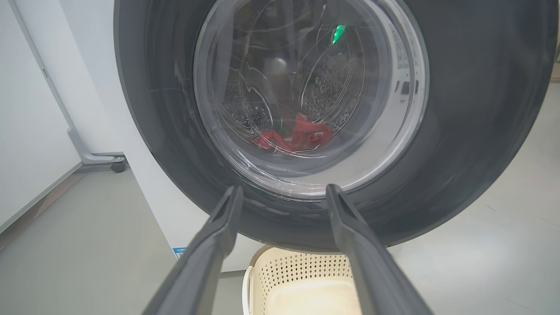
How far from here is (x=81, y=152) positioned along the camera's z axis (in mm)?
891

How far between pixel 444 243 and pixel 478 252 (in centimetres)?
7.9

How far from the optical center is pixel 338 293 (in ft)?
1.589

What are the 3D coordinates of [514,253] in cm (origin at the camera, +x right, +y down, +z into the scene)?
(60.8, 26.5, 51.8)

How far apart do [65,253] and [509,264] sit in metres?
1.163

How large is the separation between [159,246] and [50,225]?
0.397 metres

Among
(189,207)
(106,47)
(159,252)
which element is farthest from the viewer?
(159,252)

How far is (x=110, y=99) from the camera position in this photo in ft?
0.895

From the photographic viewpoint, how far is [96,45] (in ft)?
0.774

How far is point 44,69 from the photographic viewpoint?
733mm

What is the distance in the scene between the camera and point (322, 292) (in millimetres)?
478

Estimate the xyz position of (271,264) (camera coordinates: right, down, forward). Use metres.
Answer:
(-0.017, 0.229, 0.432)

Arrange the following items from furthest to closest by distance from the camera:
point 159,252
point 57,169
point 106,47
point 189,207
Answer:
point 57,169, point 159,252, point 189,207, point 106,47

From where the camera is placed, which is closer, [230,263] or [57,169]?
[230,263]

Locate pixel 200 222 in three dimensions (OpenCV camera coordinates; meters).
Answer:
(-0.144, 0.130, 0.392)

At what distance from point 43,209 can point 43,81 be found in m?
0.462

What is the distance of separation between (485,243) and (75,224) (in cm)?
119.4

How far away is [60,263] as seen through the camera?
53.9 cm

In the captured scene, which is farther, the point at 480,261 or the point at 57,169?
the point at 57,169

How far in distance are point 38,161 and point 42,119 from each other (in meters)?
0.154

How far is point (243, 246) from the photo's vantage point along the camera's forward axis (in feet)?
1.457

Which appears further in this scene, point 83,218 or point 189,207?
point 83,218

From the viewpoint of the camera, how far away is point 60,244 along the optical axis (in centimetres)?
58.6
